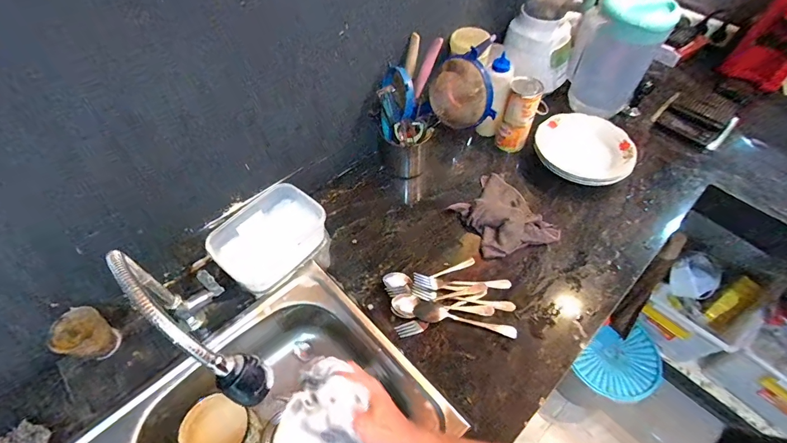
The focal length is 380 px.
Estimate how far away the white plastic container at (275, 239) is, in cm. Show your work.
Edge pixels: (229, 275), (323, 206)
Physical size ≈ 22.3 cm
Size in pixels = √((323 - 229)² + (275 - 206)²) = 117 px
Depth = focal length × physical size / size in pixels = 380 × 22.3 / 117 = 72.4 cm
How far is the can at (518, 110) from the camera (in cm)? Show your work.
Edge pixels: (533, 77), (511, 153)
Physical size ≈ 18.1 cm
Size in pixels = √((533 - 511)² + (153 - 77)²) = 79 px
Depth = focal length × physical size / size in pixels = 380 × 18.1 / 79 = 87.1 cm
